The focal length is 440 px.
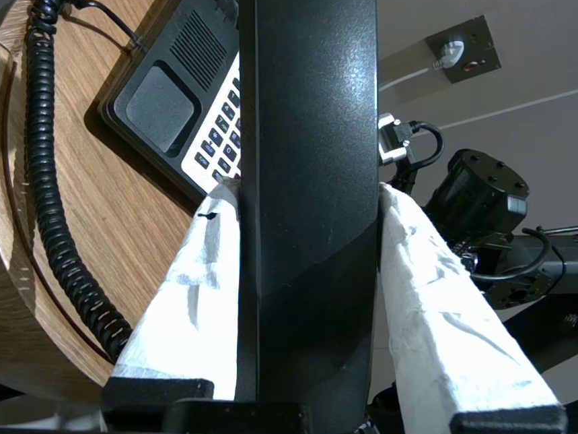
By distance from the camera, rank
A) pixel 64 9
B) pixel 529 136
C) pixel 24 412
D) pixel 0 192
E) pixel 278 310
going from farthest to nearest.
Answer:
pixel 529 136
pixel 24 412
pixel 64 9
pixel 0 192
pixel 278 310

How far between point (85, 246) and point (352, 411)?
0.234 m

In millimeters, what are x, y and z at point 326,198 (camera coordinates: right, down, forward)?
(10, -5, 123)

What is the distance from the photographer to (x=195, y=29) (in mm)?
370

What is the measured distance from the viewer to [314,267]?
0.402 ft

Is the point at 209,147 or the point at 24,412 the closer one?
the point at 209,147

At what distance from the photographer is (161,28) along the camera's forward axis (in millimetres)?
345

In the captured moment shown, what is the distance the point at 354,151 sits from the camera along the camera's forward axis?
12.4 centimetres

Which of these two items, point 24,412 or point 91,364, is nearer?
point 91,364

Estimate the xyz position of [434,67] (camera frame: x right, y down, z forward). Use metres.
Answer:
(0.265, -0.272, 0.811)

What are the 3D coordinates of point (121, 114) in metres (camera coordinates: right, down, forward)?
(-0.119, -0.072, 0.305)

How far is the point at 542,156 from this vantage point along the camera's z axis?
922 millimetres

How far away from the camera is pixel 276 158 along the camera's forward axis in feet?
0.395

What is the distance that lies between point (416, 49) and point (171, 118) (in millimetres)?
555

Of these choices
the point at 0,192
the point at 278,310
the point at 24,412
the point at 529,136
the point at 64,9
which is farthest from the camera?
the point at 529,136

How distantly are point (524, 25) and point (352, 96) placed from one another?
2.474ft

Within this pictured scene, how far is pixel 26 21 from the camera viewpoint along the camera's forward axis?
0.930 ft

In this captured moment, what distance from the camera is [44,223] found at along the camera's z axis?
0.827ft

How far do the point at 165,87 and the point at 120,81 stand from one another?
0.114 feet

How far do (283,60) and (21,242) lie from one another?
21.7 centimetres

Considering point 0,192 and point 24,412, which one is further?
point 24,412

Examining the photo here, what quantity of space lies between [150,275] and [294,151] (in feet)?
0.832

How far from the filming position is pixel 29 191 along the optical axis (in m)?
0.262
